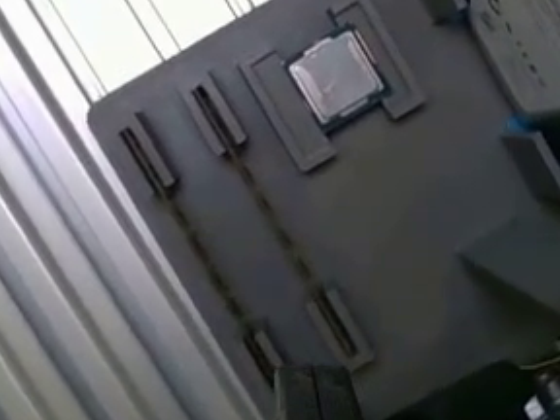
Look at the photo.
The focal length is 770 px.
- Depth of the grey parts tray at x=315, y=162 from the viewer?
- It's about 33.9 centimeters away.
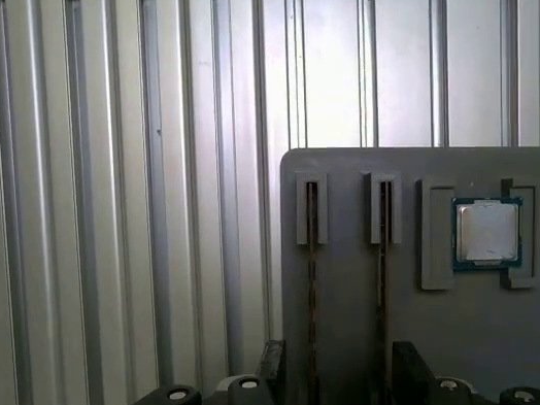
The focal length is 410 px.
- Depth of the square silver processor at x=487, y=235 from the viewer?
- It's about 20.8 centimeters away.
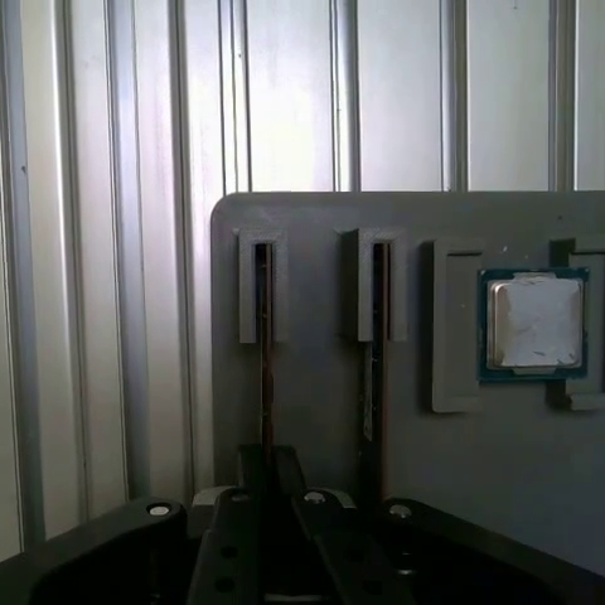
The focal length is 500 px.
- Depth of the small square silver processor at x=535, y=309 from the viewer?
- It's about 16.1 centimeters away.
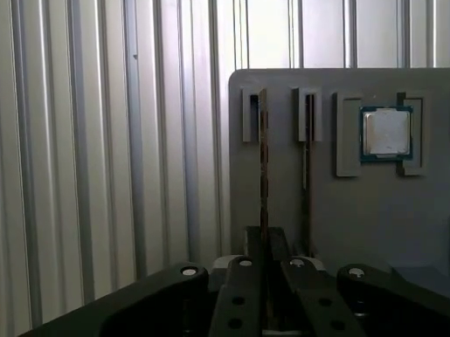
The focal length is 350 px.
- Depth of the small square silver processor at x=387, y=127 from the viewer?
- It's about 23.2 centimeters away.
